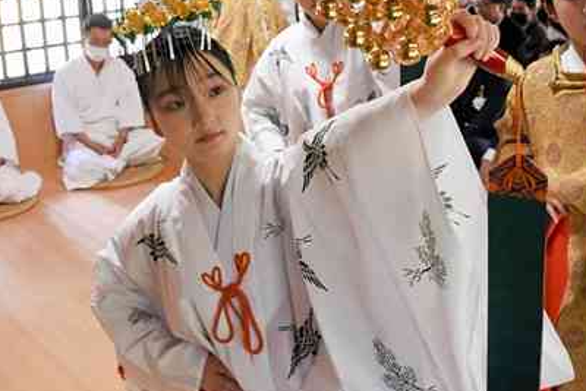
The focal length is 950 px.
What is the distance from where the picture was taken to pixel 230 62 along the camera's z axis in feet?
6.53

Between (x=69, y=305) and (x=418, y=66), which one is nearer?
(x=418, y=66)

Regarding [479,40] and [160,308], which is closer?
[479,40]

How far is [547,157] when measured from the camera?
9.09 ft

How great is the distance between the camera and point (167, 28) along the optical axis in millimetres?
1902

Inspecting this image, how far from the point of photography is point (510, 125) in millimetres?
1335

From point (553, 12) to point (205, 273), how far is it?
1.35m

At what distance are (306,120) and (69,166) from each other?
380 centimetres

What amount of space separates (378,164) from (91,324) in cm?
309

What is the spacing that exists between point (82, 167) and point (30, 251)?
1.29 m

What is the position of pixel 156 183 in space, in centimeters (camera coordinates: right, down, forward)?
(-98, -9, 683)

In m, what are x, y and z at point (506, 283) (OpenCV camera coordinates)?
(0.30, 0.12, 1.33)

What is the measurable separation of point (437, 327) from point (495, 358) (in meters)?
0.52

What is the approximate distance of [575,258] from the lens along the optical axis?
2758mm

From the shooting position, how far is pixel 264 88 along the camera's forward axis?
3.48m

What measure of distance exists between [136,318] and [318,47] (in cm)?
162

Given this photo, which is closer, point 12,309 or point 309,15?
point 309,15

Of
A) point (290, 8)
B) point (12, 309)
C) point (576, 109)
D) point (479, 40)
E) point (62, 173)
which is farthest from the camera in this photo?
point (62, 173)

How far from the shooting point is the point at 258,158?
2.00 metres

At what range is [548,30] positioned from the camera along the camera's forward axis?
5.08 metres

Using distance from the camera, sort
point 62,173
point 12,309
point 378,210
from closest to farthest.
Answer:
point 378,210 < point 12,309 < point 62,173

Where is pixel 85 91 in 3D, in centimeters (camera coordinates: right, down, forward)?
(-154, -77, 705)

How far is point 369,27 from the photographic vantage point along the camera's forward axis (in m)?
1.46
